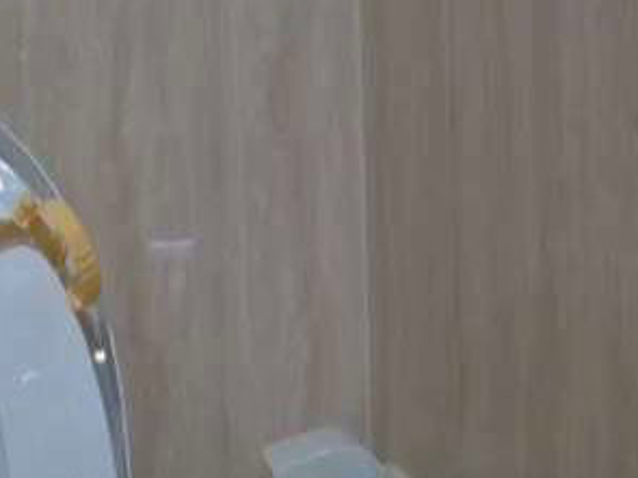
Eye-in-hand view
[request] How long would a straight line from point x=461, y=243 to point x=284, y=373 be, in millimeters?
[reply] 311 mm
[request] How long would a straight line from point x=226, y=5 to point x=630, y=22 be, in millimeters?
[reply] 542 mm
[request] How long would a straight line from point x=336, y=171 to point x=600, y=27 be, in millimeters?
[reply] 463 mm
